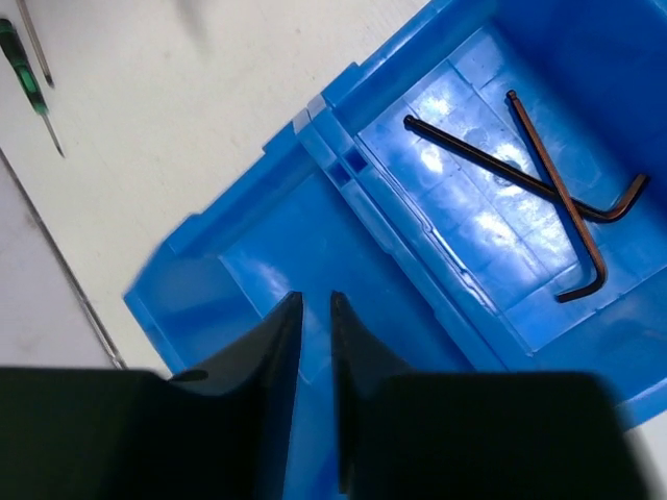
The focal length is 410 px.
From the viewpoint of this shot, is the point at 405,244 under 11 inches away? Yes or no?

Yes

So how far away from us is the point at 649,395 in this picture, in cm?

17.2 centimetres

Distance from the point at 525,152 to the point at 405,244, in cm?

14.4 centimetres

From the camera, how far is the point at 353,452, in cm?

5.9 centimetres

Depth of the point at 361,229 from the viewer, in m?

0.313 metres

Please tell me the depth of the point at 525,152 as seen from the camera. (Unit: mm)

280 millimetres

